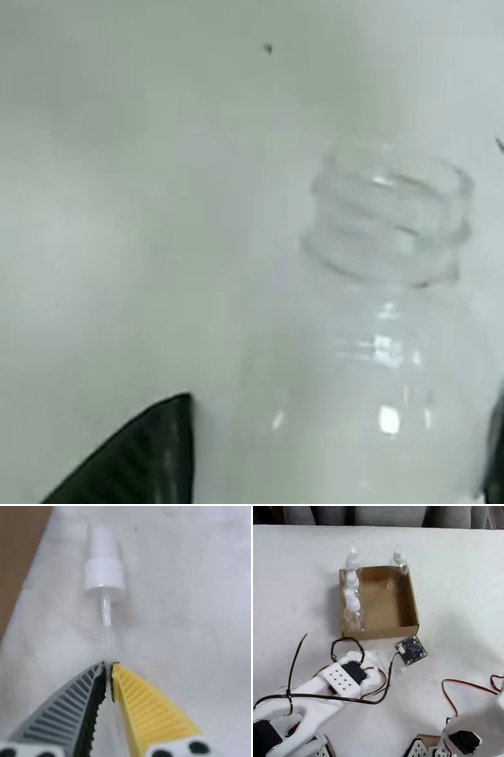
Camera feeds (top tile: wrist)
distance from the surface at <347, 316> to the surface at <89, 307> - 5.3 cm.
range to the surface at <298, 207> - 16.1 cm.
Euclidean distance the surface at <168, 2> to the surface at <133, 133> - 2.4 cm.
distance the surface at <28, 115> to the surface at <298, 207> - 5.0 cm.
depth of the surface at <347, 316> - 15.8 cm.
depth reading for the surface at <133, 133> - 16.2 cm.
